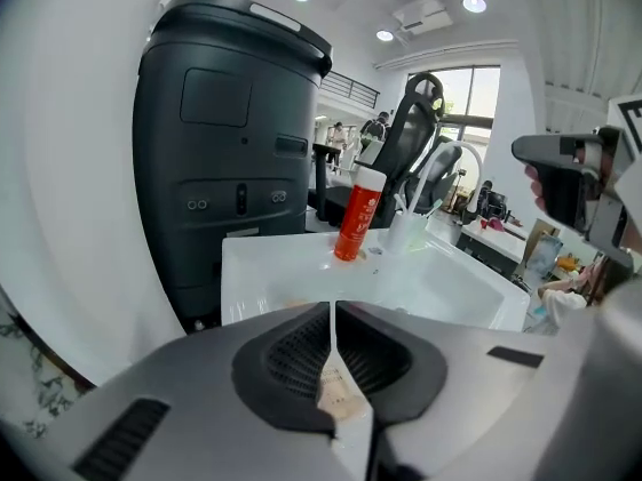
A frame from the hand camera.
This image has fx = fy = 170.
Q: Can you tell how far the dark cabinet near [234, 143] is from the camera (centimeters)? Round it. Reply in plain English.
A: Maybe 37 cm.
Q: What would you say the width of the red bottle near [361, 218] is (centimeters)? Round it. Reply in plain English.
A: Approximately 6 cm.
